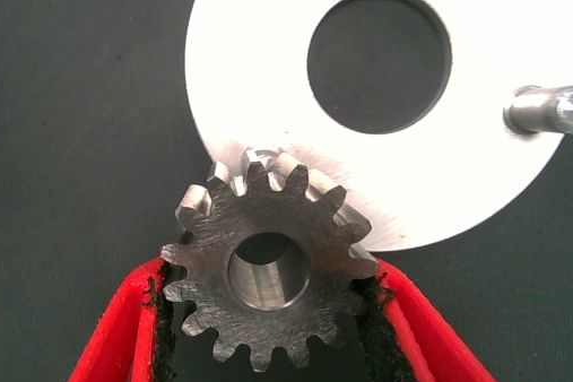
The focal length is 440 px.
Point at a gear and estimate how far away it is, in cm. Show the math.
Position in the image: (271, 302)
Edges: (184, 196), (335, 318)
Span in the image = sqrt((335 - 184)^2 + (318 - 196)^2) = 194 px
True span ≈ 3.7 cm
Distance = focal length * true span / span in the image = 440 * 3.7 / 194 = 8.4 cm
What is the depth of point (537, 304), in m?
0.163
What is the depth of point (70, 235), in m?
0.176
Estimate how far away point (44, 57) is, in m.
0.167
